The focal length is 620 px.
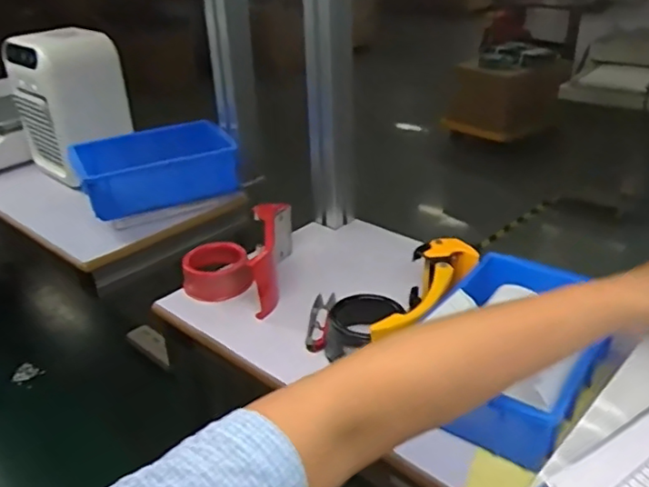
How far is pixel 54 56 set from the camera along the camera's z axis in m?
0.842

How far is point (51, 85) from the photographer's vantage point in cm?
86.5

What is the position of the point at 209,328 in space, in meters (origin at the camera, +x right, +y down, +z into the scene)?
(-0.119, 0.088, 0.639)

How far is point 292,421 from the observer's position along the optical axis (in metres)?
0.356

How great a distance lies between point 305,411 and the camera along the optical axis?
0.357 meters

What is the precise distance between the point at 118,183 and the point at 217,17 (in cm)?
24.4

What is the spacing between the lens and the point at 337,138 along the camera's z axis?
32.38 inches

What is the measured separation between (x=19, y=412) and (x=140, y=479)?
1027 mm

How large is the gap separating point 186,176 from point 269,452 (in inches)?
19.80

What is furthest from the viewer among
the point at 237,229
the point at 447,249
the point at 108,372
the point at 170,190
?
the point at 108,372

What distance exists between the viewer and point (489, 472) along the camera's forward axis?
1.544ft

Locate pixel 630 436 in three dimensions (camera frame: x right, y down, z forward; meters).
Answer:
(0.195, 0.123, 0.393)

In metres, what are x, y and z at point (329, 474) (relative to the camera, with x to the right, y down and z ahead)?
(0.003, 0.135, 0.361)

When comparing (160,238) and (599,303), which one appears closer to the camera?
(599,303)

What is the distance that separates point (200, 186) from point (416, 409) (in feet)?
1.614

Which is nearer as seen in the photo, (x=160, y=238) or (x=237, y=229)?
(x=160, y=238)

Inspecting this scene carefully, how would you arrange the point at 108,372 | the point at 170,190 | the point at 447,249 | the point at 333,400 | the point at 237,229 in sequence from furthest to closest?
the point at 108,372 > the point at 237,229 > the point at 170,190 > the point at 447,249 > the point at 333,400

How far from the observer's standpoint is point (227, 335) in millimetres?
625

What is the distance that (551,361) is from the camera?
15.91 inches

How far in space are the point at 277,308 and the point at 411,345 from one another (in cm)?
28.4

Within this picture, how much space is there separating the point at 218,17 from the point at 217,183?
8.22 inches

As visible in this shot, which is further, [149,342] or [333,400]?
[149,342]

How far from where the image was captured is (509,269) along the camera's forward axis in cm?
61.0
